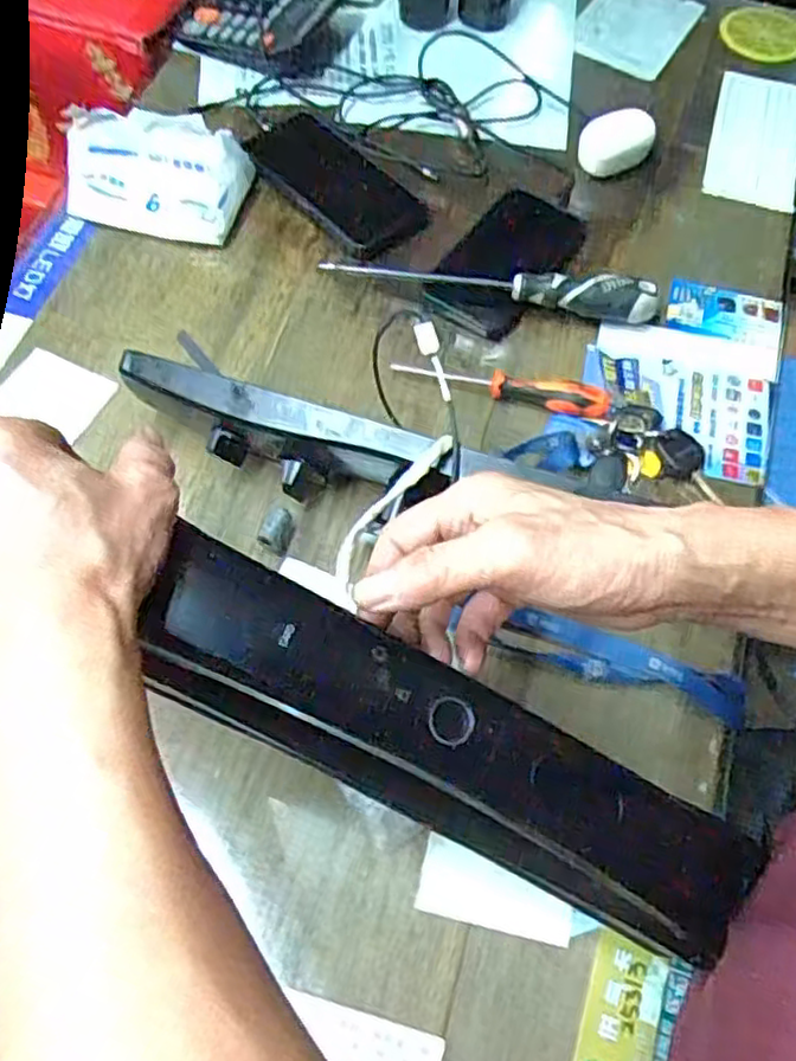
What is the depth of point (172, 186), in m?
0.60
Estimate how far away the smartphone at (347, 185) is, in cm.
66.4
